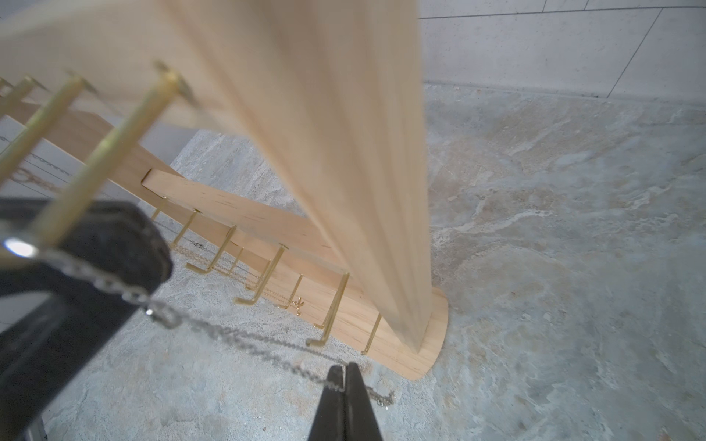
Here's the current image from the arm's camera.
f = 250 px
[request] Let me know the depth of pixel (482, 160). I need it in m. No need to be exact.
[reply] Approximately 0.31 m.
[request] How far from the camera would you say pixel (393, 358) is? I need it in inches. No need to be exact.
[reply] Approximately 10 in.
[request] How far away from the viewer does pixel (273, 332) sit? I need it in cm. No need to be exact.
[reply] Approximately 31 cm.
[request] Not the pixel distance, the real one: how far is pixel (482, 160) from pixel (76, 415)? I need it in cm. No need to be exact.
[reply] Approximately 66 cm.
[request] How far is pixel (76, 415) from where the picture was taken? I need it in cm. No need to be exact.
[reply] Approximately 36 cm.
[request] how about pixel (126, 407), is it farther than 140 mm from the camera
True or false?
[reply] True.
